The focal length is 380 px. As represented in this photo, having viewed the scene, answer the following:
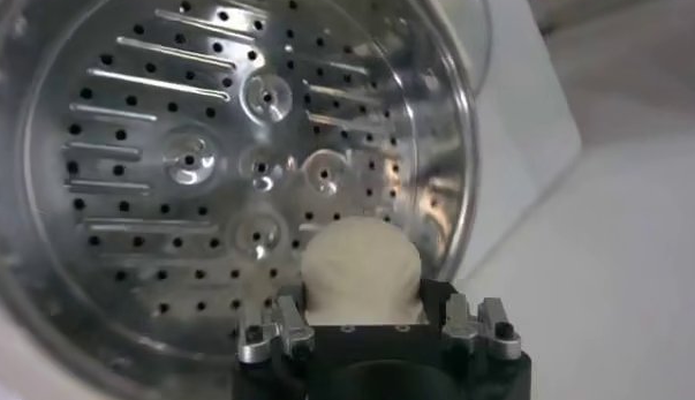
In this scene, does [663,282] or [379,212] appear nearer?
[379,212]

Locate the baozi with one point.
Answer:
(360, 270)

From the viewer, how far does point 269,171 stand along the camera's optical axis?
11.38 inches

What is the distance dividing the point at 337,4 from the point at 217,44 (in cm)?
10.0

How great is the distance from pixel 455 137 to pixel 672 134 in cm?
53.5

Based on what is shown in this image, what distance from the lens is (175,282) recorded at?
0.266m

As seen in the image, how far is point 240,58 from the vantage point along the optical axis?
27.5 cm

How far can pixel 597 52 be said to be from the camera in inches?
40.24

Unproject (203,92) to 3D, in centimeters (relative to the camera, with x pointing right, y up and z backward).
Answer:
(-10.1, 7.5, -26.5)

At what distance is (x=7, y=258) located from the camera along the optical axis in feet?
0.601

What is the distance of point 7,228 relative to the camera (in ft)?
0.652

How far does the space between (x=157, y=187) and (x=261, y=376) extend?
171 millimetres

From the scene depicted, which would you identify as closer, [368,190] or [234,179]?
[234,179]

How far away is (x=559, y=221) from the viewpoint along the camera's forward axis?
575mm

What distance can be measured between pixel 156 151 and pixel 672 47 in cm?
105.6

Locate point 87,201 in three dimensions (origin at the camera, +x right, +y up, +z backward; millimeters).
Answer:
(-164, -1, -238)

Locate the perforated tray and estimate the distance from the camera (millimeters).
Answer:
[183,157], 262 millimeters

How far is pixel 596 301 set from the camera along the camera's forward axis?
0.434 metres

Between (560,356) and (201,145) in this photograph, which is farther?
(560,356)
